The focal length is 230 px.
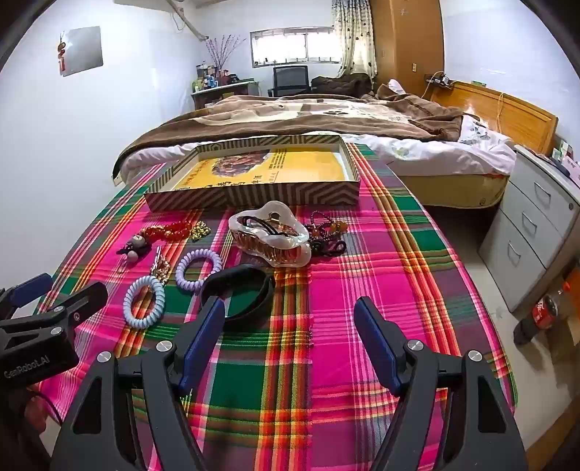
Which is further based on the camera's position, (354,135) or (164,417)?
(354,135)

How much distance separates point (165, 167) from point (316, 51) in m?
2.825

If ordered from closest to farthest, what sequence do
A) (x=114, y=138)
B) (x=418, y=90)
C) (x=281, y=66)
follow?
(x=114, y=138) < (x=418, y=90) < (x=281, y=66)

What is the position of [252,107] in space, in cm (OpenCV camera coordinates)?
(-22.0, -75.9, 116.2)

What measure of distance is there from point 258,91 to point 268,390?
2.994 metres

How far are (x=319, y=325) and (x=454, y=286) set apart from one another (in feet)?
0.463

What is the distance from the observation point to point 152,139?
0.769 metres

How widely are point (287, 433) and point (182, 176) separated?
44.9 centimetres

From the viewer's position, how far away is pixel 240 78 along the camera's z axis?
234.7 cm

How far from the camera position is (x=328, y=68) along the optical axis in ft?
7.287

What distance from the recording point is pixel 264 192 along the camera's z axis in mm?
283

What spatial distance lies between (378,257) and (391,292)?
1.71 inches

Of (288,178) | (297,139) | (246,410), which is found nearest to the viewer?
(246,410)

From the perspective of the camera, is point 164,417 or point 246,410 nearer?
point 164,417

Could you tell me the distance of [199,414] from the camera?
10.8cm

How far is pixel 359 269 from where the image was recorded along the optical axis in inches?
8.03

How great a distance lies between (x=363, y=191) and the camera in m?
0.316

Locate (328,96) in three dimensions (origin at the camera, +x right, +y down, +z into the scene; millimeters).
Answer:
(350, -1267, 1737)

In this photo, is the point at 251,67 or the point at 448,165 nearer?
the point at 448,165

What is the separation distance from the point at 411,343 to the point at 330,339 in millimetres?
91

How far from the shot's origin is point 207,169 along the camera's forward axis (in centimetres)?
41.8

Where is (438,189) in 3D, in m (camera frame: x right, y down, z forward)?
(0.574, -0.184, 0.720)

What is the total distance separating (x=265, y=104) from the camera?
1.287 m
